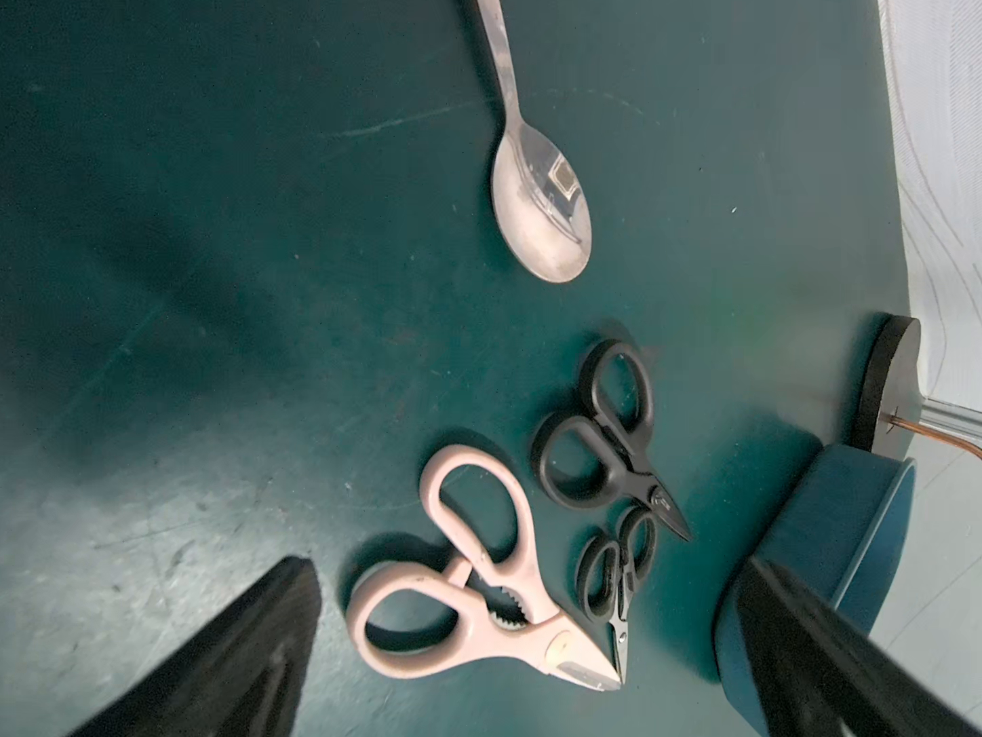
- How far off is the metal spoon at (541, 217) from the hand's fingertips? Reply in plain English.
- It's 4.0 in.
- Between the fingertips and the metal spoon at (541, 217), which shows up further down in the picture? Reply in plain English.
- In the picture, the fingertips appear further down.
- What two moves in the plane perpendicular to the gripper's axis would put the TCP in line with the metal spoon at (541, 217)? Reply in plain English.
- You'd move 0.1 in to the right and 2.0 in up.
